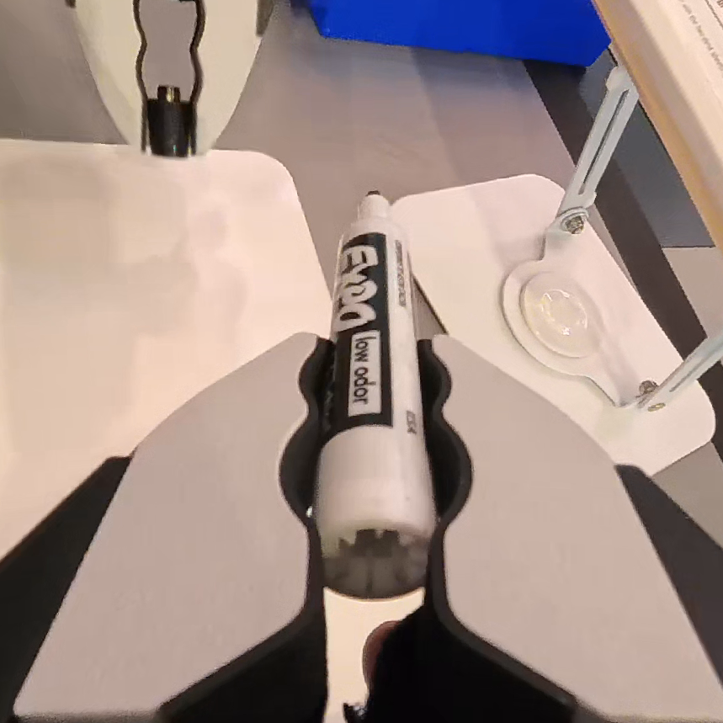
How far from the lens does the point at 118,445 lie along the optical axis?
1.002 ft

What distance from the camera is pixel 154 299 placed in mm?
348

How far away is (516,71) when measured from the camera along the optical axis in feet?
1.88

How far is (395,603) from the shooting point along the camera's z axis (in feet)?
1.03
